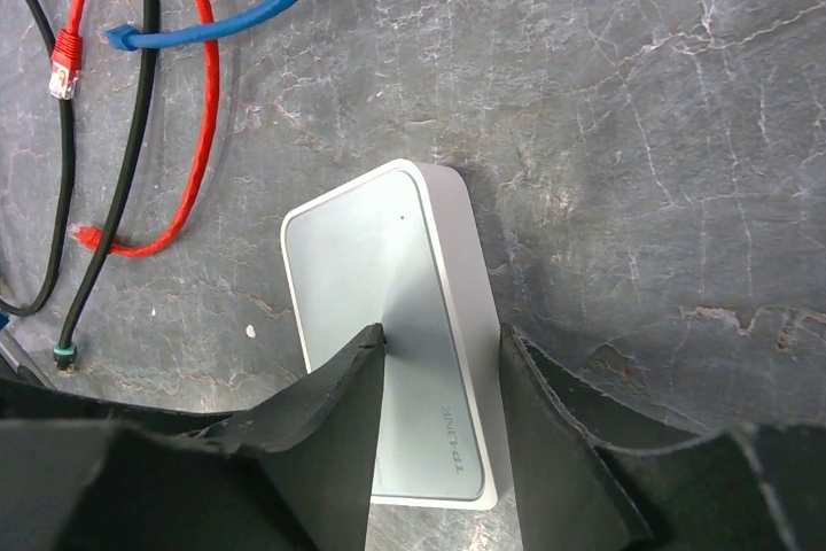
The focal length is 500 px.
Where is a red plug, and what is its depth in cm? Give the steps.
Position in the image: (68, 48)
Edge pixels: (62, 99), (69, 31)
Span in the image = sqrt((69 - 62)**2 + (99 - 31)**2) = 68 px
Real span ~ 4.4 cm
Depth = focal length * real span / span in the image = 500 * 4.4 / 68 = 32.4 cm
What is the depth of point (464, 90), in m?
0.156
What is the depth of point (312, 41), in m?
0.194
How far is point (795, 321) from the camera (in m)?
0.111
